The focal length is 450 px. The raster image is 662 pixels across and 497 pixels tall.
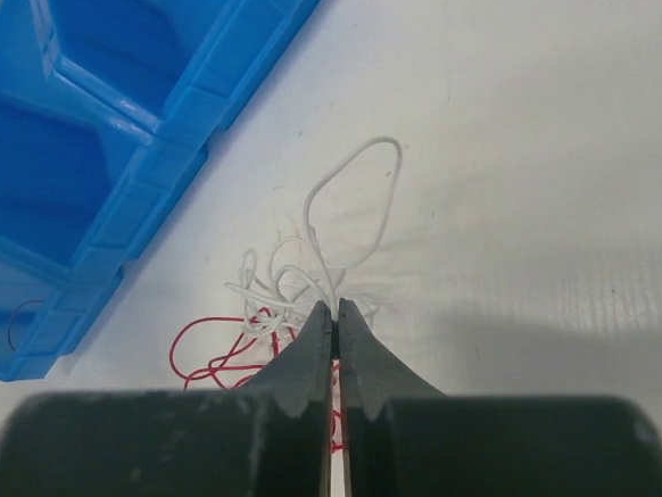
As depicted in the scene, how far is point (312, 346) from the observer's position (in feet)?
0.33

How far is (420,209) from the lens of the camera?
22.1 cm

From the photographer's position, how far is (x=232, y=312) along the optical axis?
0.993ft

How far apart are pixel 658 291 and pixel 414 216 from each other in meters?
0.11

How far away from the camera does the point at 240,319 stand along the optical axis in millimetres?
296

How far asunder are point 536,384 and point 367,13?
223 mm

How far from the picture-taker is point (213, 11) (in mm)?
373

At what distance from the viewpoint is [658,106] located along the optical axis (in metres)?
0.16

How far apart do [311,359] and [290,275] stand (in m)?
0.18

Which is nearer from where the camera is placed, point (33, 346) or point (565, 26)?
point (565, 26)

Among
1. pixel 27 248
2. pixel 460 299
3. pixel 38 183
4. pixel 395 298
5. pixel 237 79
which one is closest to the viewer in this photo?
pixel 460 299

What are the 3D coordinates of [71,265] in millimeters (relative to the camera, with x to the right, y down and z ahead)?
(-204, 14, 350)

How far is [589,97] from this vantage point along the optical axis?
0.18 metres

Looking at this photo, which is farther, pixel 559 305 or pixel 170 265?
pixel 170 265

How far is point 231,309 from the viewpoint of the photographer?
30.4 cm

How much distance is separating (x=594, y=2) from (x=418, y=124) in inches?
3.48

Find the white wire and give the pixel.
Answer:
(349, 193)

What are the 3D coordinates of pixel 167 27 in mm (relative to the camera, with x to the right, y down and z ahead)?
(-149, -202, 410)
